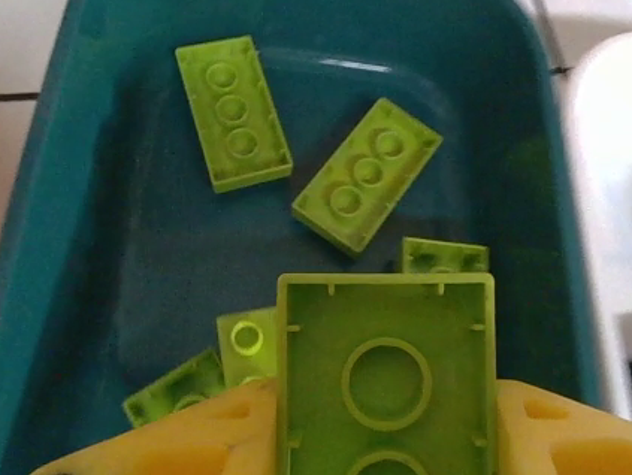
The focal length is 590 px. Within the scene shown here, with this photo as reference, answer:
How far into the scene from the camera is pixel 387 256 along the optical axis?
236 mm

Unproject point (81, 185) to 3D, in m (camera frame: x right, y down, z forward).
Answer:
(-0.076, -0.017, 0.198)

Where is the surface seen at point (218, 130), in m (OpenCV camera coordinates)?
(-0.038, -0.042, 0.235)

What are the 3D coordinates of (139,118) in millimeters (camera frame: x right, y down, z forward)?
(-69, -47, 238)

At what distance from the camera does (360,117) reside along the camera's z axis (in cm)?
25.7

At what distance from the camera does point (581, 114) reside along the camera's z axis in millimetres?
200

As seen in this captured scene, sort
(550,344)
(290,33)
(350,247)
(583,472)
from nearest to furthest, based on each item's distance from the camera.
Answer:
(583,472) < (550,344) < (350,247) < (290,33)

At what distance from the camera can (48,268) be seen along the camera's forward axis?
179mm

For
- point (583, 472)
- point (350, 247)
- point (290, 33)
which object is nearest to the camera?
point (583, 472)

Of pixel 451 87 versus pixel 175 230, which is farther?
pixel 451 87

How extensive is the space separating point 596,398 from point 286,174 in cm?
13.6

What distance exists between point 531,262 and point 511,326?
0.98 inches

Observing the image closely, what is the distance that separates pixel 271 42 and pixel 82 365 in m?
0.147

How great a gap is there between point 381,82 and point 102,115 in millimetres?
119

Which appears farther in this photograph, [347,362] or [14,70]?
[14,70]

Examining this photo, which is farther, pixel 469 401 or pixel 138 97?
pixel 138 97

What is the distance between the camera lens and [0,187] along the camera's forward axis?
0.769 ft

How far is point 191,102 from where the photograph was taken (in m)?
0.235

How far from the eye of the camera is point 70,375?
197 millimetres

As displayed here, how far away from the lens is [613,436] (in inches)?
2.79

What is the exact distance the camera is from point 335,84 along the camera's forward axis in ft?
0.855

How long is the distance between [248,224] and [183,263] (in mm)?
29

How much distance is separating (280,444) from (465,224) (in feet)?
0.573
